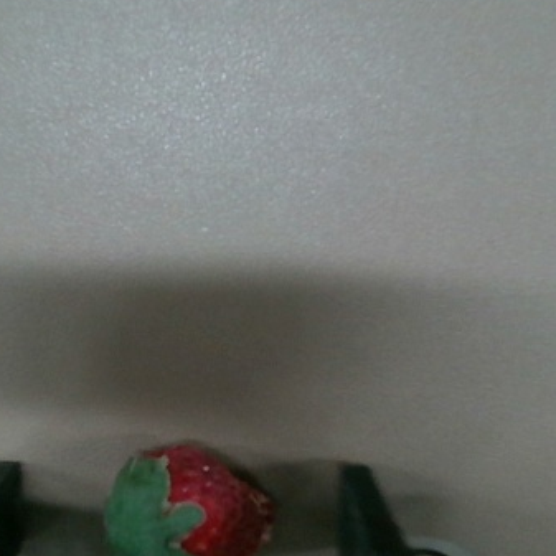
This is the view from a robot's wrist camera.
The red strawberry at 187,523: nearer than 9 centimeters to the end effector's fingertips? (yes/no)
Yes
